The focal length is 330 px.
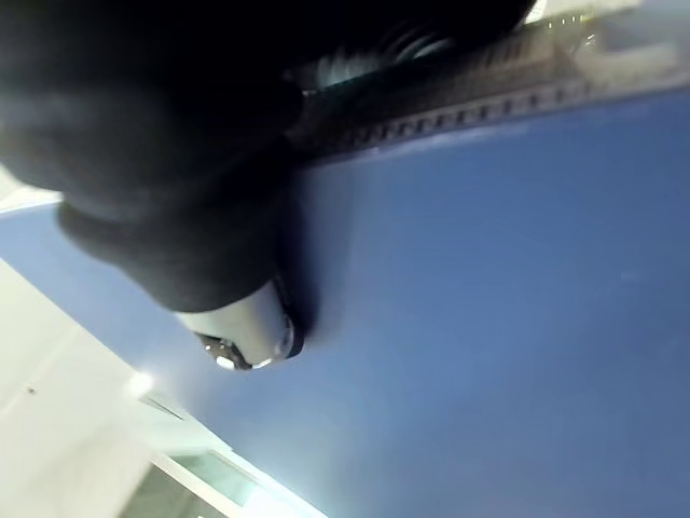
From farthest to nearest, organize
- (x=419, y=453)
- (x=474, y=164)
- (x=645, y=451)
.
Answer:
(x=419, y=453)
(x=645, y=451)
(x=474, y=164)

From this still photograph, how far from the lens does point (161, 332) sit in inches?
5.27

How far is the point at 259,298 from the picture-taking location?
7.5cm

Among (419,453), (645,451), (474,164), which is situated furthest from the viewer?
(419,453)

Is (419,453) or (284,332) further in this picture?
(419,453)

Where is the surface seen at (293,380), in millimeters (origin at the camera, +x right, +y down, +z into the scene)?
(-14, 37, 113)

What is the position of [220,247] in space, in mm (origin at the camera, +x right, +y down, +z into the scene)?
(-22, -5, 63)

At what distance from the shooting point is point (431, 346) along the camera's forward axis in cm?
7.7

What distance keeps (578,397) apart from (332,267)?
0.060 meters

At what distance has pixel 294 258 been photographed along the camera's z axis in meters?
0.077

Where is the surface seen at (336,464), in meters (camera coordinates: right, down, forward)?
(0.002, 0.087, 0.147)

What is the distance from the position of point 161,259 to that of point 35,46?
0.110ft

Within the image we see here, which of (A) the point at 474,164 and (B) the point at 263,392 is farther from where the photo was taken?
(B) the point at 263,392

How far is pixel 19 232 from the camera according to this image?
125mm

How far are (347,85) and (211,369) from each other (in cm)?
11.7

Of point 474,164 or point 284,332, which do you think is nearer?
point 474,164

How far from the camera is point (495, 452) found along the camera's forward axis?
0.095 m

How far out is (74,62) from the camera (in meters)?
0.039

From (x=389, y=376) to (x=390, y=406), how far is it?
0.050 ft

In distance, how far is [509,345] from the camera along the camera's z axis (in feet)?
0.224

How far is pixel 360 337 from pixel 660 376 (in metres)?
0.060

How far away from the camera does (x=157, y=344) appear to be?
0.144 meters
